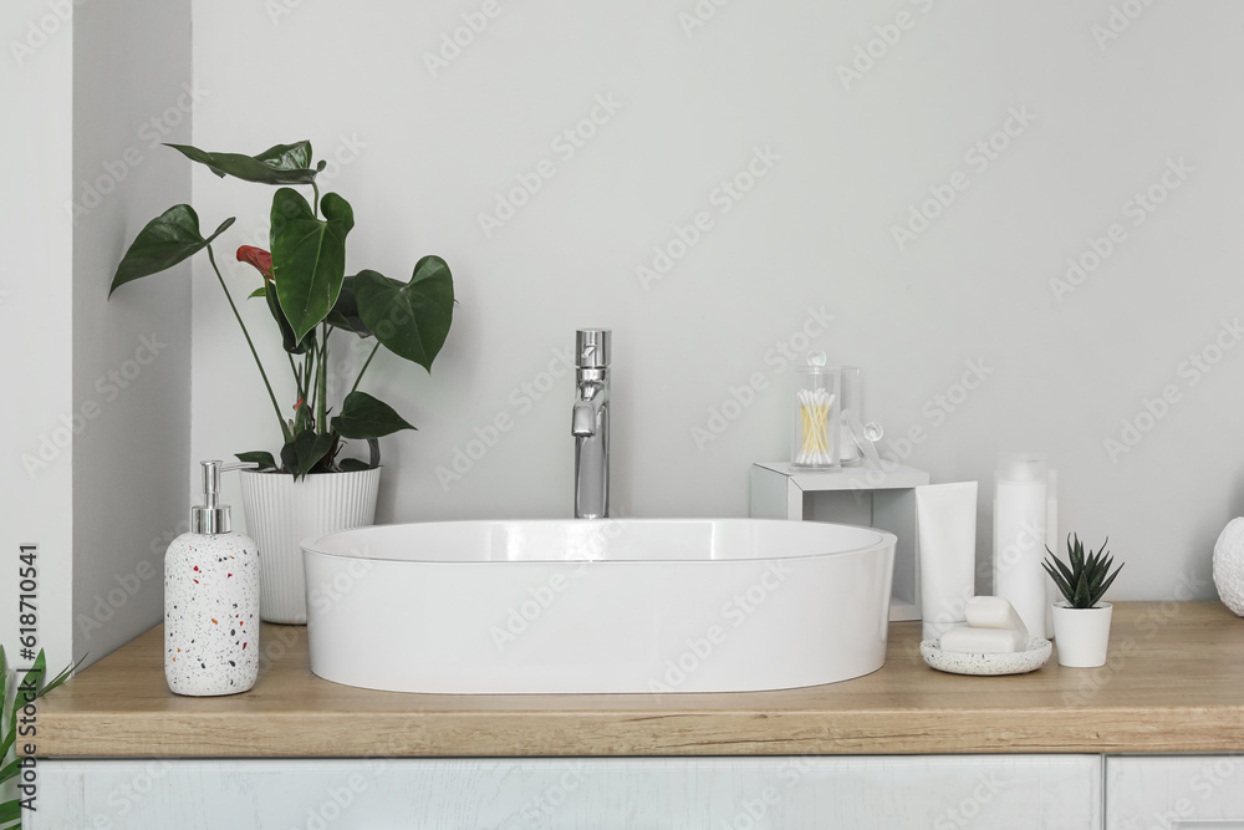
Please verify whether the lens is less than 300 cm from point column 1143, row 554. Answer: yep
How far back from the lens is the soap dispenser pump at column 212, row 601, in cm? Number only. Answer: 121.0
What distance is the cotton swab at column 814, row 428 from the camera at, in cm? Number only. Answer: 152.6
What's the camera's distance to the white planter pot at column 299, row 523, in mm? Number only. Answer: 1436
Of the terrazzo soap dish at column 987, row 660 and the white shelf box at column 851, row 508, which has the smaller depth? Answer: terrazzo soap dish
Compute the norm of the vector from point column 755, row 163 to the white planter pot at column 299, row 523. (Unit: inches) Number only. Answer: 23.2
